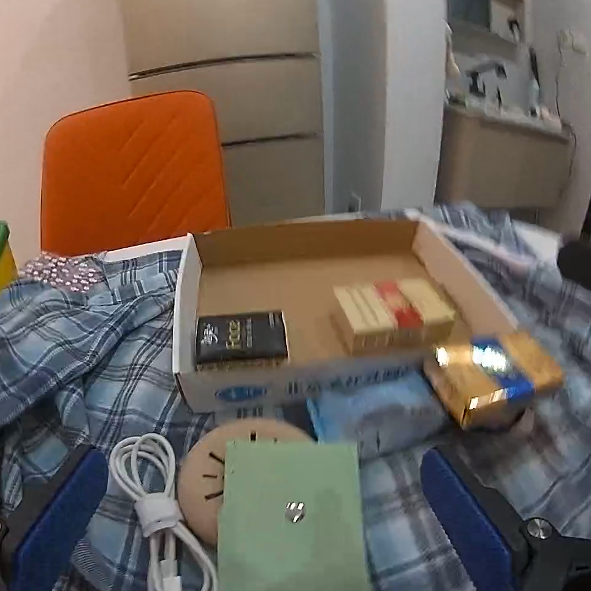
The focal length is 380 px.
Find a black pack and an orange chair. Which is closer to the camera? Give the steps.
Black pack: at (240, 336), depth ≈ 26.6 cm
Orange chair: at (133, 166), depth ≈ 56.2 cm
Depths: 26.6 < 56.2
Closer to the camera: black pack
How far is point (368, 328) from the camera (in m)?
0.264
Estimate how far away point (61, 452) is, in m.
0.222
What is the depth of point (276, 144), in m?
0.981
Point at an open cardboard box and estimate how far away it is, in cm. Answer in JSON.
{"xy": [316, 266], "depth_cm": 36.6}
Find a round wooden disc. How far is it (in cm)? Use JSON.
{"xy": [212, 476], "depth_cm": 19.3}
